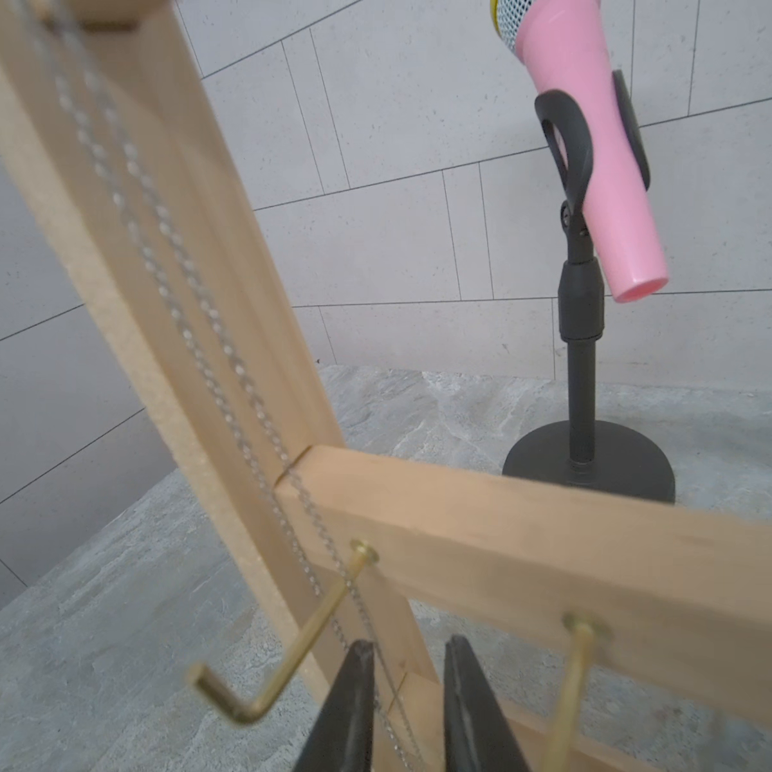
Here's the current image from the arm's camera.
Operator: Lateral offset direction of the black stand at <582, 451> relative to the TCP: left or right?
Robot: Right
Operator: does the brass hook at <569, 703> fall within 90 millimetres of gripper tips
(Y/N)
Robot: Y
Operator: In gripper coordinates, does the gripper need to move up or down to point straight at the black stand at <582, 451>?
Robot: Down
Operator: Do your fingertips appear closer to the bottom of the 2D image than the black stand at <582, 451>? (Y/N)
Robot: Y
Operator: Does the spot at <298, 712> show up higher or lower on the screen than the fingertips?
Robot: Lower
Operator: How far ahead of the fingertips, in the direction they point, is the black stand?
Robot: 198 millimetres
